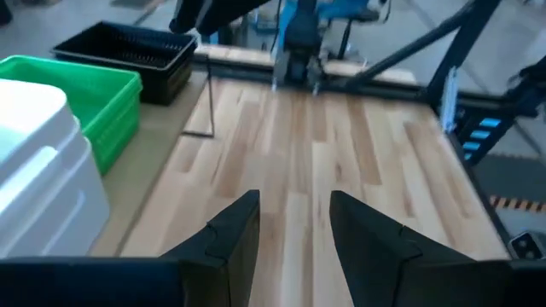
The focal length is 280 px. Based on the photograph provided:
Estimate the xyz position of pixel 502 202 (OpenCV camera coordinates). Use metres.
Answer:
(1.328, 0.272, 1.592)

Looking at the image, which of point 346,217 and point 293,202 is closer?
point 346,217

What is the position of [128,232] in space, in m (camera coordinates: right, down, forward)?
(-0.140, 0.073, 0.262)

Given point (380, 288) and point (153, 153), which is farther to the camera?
point (153, 153)

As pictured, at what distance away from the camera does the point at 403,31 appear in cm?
276.0

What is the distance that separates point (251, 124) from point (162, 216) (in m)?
0.284

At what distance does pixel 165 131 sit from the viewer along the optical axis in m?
0.361

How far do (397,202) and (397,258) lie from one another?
0.487 m

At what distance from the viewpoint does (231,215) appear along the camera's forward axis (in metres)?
0.081

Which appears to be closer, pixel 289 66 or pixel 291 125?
pixel 291 125

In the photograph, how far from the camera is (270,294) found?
0.369 meters

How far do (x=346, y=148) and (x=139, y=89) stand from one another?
16.53 inches

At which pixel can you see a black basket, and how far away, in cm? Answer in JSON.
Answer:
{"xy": [129, 55], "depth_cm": 45.5}

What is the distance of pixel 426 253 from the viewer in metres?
0.060

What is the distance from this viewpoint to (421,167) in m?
0.577

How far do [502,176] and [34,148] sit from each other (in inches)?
87.69

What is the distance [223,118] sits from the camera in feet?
2.087

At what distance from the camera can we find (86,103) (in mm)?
361
